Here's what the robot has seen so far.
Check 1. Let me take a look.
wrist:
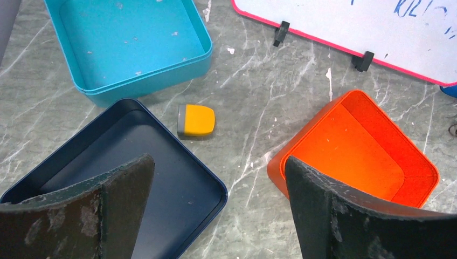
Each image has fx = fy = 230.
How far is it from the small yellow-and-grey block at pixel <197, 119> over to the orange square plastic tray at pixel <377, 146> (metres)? 0.307 m
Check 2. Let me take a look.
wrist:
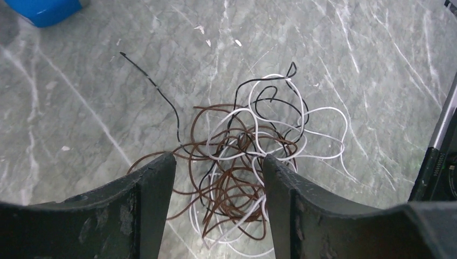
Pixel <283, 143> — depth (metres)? 0.243 m
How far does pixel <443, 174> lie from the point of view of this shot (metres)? 0.296 m
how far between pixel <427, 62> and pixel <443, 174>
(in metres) 0.153 m
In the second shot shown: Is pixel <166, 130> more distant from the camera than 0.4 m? Nope
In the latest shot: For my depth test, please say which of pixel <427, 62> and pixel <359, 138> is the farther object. Pixel <427, 62>
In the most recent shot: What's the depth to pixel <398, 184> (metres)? 0.283 m
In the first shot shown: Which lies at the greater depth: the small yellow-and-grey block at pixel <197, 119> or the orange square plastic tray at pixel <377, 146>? The orange square plastic tray
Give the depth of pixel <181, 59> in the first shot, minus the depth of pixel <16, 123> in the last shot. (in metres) 0.181 m
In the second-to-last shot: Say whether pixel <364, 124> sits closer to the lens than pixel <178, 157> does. Nope
